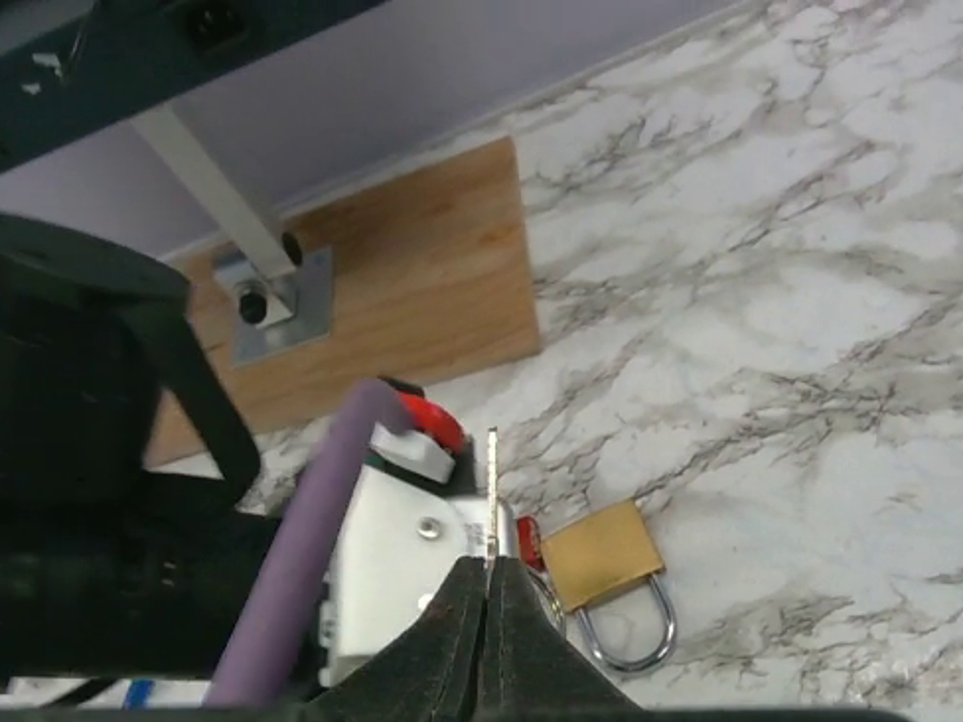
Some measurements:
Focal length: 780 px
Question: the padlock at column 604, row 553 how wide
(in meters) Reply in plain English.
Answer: Something like 0.058 m.

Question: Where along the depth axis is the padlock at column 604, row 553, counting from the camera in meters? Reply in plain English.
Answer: Roughly 0.472 m.

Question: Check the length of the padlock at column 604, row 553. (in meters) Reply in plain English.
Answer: Probably 0.097 m.

